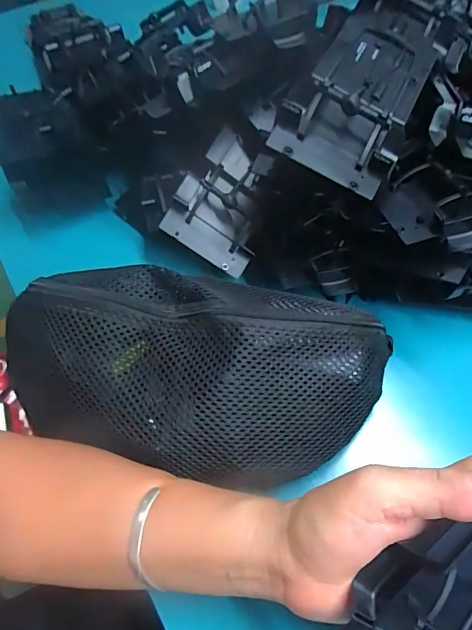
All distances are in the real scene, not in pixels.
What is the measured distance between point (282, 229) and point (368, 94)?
0.107 meters

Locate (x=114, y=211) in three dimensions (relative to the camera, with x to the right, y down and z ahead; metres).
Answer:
(-0.106, -0.086, 0.434)

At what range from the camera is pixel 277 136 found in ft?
0.905

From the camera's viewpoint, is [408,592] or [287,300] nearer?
[408,592]

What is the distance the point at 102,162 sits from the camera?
1.402 feet

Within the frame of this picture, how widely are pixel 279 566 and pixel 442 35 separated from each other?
38.3 centimetres

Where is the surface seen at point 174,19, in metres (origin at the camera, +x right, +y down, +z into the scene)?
(-0.048, -0.263, 0.460)

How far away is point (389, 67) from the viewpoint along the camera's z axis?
31.2cm

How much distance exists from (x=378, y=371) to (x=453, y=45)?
25.8 centimetres

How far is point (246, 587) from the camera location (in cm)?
18.9

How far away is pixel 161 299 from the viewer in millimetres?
289

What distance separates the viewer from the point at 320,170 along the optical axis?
0.868ft

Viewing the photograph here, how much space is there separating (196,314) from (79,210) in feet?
0.735

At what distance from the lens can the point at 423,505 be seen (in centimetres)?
14.3

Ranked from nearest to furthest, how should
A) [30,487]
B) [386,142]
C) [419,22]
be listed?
1. [30,487]
2. [386,142]
3. [419,22]

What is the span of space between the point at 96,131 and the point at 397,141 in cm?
24.6

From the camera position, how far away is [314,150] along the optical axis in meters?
0.272

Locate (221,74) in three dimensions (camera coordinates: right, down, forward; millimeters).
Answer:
(-5, -164, 340)

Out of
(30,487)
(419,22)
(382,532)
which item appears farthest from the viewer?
(419,22)

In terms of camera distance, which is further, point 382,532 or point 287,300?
point 287,300

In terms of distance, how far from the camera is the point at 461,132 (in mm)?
271

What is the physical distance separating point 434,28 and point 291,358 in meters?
0.268
